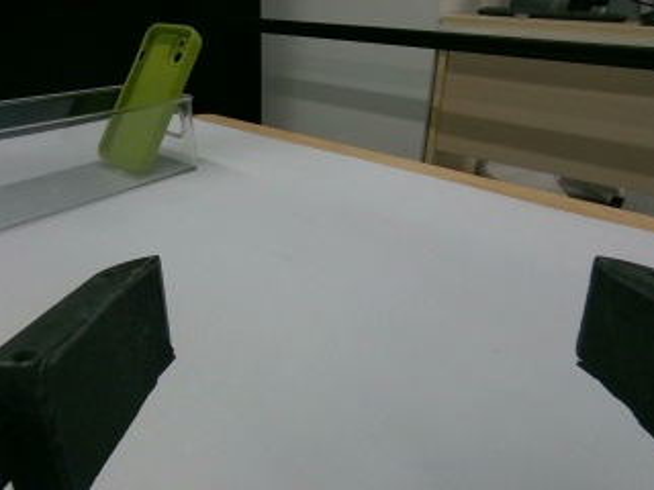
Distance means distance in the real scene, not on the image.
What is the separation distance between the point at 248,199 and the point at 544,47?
0.885 meters

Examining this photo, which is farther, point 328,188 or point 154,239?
point 328,188

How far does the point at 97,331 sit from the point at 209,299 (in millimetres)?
207

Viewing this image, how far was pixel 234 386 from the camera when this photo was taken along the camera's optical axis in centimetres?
21.2

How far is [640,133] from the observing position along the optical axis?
1202 mm

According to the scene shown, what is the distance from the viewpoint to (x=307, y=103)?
5.759ft

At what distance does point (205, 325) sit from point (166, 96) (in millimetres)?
279

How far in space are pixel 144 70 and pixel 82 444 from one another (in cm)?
47.9

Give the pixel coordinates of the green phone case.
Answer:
(150,94)

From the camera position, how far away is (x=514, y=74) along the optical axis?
1.324 metres

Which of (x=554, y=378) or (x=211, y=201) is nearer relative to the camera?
(x=554, y=378)

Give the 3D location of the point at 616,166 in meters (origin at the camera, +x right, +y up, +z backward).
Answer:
(0.841, 0.229, -1.273)

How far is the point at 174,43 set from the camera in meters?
0.450

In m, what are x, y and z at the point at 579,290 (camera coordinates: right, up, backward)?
(0.164, -0.030, -0.284)

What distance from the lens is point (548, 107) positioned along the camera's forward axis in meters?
1.307

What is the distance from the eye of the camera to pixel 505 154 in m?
1.441

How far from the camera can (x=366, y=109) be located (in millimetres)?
1616

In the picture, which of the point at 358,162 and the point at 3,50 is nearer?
the point at 358,162
